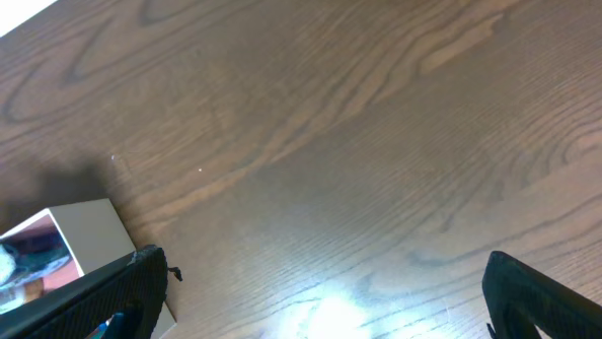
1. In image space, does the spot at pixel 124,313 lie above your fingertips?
No.
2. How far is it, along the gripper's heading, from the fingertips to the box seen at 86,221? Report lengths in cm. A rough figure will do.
Still 24 cm.
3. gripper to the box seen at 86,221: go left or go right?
Left, that's it.
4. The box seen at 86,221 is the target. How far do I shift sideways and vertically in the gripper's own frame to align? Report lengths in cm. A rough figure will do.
It's 28 cm to the left and 16 cm down in the gripper's frame.
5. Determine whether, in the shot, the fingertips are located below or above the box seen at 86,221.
In the shot, the fingertips are below the box seen at 86,221.
